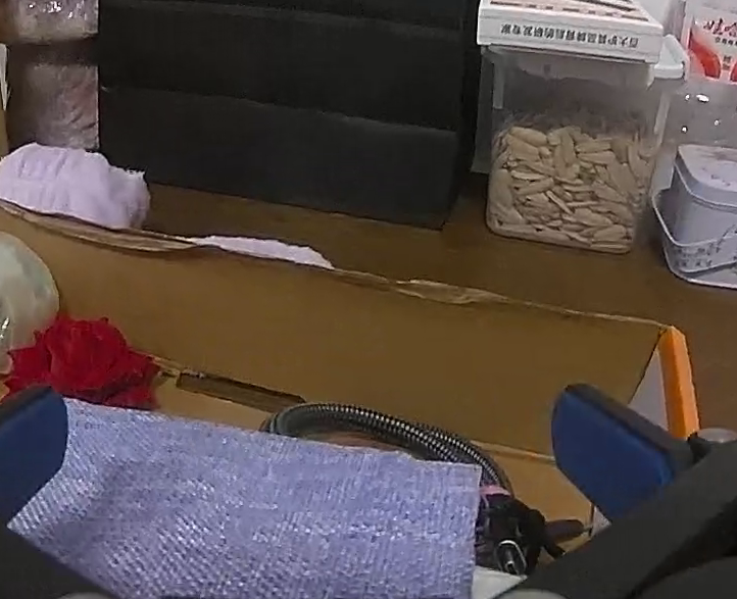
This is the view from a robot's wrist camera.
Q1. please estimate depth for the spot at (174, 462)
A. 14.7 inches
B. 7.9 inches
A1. B.

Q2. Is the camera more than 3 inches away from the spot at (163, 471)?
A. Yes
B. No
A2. A.

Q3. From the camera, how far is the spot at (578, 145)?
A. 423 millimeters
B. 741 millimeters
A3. A.

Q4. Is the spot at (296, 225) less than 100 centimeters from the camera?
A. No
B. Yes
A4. B.

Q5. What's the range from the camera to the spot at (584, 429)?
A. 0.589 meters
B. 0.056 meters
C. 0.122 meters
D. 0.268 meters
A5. C.

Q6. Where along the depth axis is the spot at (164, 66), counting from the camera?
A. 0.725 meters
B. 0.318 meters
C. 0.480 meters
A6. C.

